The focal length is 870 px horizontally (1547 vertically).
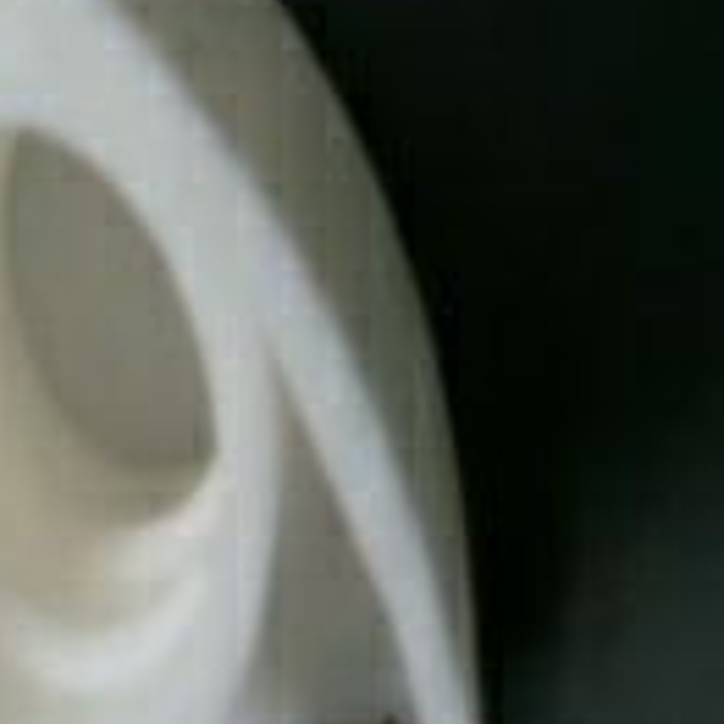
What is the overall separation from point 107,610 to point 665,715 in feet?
0.188

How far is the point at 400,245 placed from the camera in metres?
0.081

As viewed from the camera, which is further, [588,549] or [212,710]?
[588,549]

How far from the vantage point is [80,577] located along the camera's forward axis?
70 millimetres

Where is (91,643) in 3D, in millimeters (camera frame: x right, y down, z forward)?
(-20, 12, 65)

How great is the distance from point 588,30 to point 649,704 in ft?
0.132

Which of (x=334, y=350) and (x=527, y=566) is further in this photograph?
(x=527, y=566)

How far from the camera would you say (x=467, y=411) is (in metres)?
0.086

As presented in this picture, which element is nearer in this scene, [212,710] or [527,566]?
[212,710]

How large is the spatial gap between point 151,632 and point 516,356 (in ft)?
0.125

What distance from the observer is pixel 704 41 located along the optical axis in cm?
7.8

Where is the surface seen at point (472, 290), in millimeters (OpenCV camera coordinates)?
(11, -4, 83)

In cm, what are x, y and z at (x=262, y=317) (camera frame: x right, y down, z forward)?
(-0.6, -0.1, 5.1)

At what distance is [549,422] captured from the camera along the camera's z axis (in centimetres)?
8.5

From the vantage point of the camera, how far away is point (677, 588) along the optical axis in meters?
0.088

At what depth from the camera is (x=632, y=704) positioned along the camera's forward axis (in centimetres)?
9.1

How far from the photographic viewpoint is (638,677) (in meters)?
0.090

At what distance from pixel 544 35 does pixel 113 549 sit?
0.045 metres

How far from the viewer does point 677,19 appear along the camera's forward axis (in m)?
0.078
